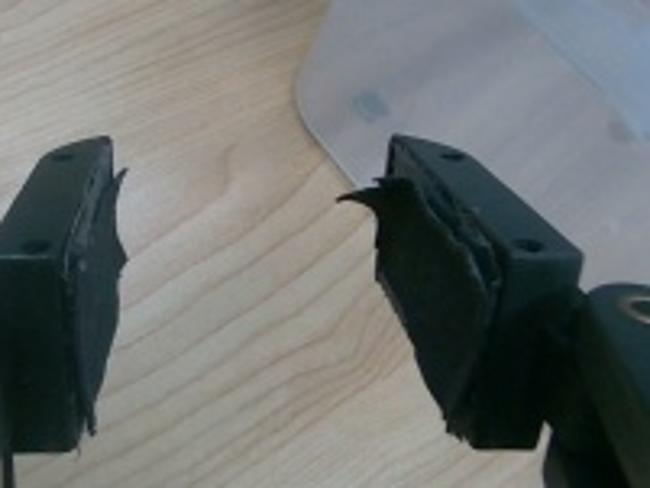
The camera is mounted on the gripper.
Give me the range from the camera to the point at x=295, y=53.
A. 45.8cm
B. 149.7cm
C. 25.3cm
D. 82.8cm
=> C. 25.3cm
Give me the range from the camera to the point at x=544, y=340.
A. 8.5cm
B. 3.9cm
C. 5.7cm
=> A. 8.5cm
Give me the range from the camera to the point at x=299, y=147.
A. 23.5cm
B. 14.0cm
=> A. 23.5cm
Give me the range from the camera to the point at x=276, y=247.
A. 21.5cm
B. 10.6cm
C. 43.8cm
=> A. 21.5cm
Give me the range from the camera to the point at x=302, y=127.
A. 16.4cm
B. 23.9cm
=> B. 23.9cm
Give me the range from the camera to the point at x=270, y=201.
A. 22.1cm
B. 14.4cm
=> A. 22.1cm
